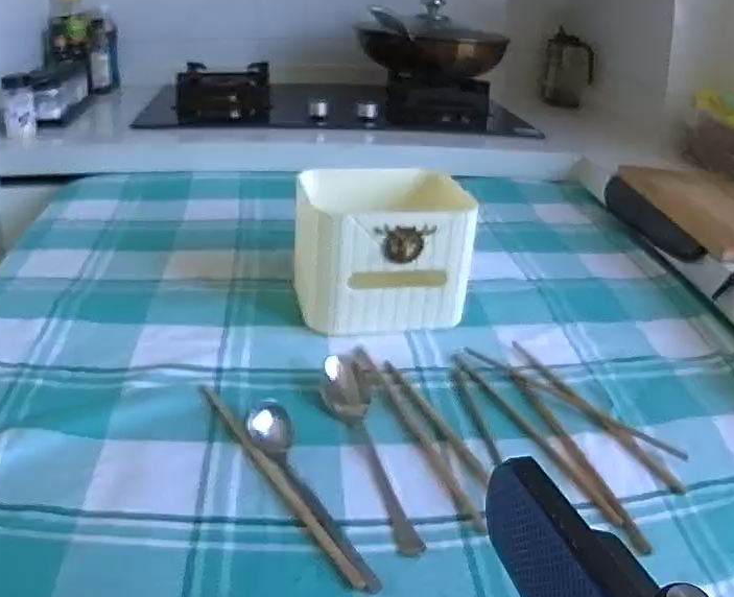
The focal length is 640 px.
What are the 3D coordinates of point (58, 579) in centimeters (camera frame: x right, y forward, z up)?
(-17.8, 33.4, -17.6)

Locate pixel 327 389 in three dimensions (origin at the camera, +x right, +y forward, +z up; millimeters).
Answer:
(-31, 522, -74)

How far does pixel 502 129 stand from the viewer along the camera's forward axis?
1.18m

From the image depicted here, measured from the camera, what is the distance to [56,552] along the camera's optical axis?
13.91 inches

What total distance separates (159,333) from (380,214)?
0.24 meters

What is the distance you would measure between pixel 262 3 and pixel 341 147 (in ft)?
2.09

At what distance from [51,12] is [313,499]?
1.31m

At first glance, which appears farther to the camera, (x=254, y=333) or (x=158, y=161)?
(x=158, y=161)

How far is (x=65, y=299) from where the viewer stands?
0.63 m

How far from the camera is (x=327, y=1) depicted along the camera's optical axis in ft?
4.70

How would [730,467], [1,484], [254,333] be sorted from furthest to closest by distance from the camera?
[254,333] > [730,467] > [1,484]

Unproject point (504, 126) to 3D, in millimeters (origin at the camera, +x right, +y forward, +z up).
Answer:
(274, 1194, 321)

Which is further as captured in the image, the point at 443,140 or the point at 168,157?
the point at 443,140

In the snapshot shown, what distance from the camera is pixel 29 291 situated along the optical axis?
632mm

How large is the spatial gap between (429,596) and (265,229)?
0.57 meters

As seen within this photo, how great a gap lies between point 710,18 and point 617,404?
0.94 m

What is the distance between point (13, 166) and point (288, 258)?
0.55 meters

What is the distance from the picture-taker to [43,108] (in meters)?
1.03

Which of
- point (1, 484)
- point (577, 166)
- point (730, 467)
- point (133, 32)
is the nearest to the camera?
point (1, 484)

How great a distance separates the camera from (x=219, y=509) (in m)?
0.41

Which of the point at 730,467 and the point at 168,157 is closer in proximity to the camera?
the point at 730,467

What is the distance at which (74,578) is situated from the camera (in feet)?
1.11

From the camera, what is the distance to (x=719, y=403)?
1.842 ft
